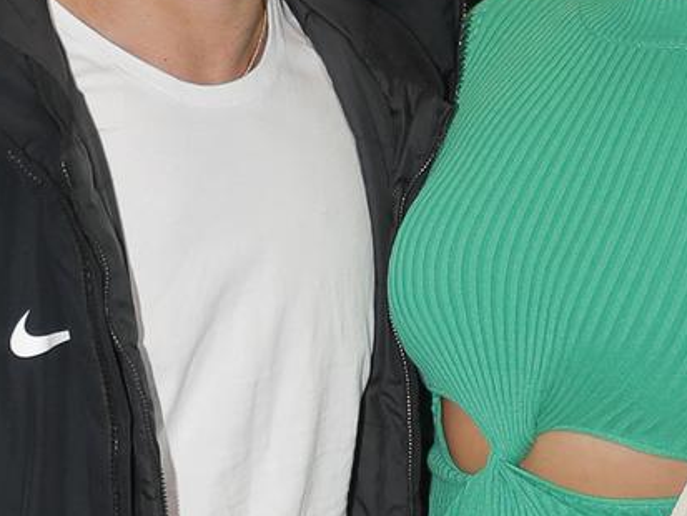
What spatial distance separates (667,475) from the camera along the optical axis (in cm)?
176

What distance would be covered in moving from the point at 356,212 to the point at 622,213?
319 millimetres

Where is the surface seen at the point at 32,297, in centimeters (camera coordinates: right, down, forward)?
(-25, 3, 169)

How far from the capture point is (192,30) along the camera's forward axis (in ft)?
6.33

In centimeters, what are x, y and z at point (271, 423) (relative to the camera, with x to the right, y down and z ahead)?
(-6, 15, 189)

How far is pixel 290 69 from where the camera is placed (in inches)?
80.6

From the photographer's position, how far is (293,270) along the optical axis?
6.24 feet

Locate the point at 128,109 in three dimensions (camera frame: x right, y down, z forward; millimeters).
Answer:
(-191, -133, 1864)

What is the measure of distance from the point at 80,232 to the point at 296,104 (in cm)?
37

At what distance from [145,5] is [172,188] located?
18cm

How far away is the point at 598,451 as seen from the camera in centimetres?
179

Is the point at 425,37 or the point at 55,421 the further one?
the point at 425,37

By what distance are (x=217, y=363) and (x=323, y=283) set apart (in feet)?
0.46

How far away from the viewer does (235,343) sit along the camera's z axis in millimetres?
1857

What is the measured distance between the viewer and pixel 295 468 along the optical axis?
6.21 ft

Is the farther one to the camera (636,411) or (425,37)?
(425,37)

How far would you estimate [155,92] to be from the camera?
74.6 inches

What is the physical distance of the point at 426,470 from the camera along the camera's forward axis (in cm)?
206

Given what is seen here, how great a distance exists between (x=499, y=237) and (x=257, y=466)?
30cm

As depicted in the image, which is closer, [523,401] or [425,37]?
[523,401]

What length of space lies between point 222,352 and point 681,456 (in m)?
0.41
